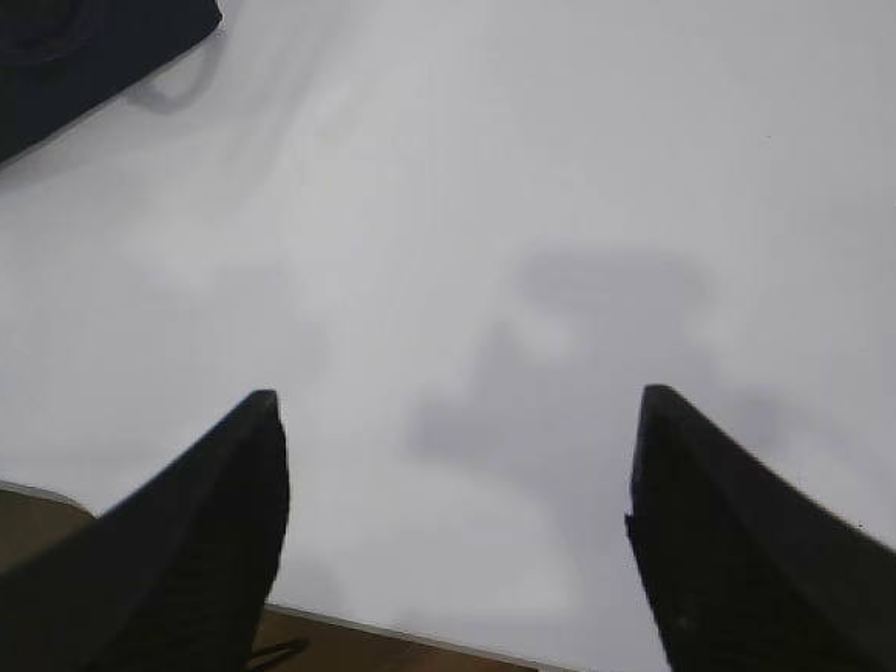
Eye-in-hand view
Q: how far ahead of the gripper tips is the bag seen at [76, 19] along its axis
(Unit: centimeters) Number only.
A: 31.6
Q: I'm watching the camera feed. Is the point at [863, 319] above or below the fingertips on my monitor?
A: above
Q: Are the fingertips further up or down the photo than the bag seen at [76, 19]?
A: down
